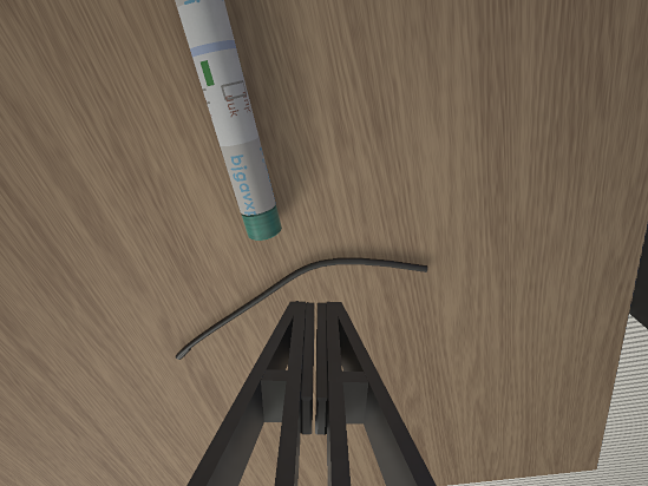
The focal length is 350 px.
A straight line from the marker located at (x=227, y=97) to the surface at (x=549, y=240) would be 0.166 m long.
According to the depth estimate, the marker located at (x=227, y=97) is 0.135 m from the camera.
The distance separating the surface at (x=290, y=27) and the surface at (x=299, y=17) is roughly 0.005 m.
